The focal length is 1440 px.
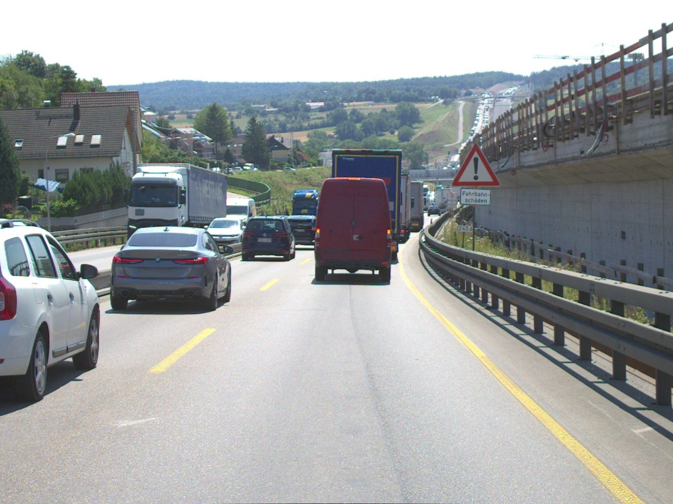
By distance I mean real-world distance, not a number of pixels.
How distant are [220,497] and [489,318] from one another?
15683mm

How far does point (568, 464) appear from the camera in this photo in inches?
357

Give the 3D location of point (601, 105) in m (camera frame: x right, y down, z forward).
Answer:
(6.44, -3.54, 35.08)

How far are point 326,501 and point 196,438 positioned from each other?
97.9 inches

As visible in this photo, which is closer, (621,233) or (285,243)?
(621,233)

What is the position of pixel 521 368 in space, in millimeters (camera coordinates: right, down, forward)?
(1954, 1228, 15218)

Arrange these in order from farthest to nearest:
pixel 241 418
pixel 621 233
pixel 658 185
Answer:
pixel 621 233, pixel 658 185, pixel 241 418

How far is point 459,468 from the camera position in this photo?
8.80 meters

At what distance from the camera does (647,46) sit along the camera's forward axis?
2971 cm

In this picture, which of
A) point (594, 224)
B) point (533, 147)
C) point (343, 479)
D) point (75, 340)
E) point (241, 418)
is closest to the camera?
point (343, 479)

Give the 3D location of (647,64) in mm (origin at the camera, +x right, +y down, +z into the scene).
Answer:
(6377, -3821, 29578)

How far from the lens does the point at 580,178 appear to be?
45475 mm

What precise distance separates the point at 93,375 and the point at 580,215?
35.5 meters

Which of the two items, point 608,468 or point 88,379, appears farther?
point 88,379

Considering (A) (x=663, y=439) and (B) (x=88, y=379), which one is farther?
(B) (x=88, y=379)

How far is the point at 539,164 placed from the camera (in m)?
50.4

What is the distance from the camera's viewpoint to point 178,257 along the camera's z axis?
23465mm

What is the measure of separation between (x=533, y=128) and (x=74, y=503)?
43.7m

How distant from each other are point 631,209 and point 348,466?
3037 cm

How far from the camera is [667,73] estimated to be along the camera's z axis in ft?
91.4

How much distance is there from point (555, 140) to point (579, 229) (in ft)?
16.7

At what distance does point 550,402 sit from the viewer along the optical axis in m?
12.4

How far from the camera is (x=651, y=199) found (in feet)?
116
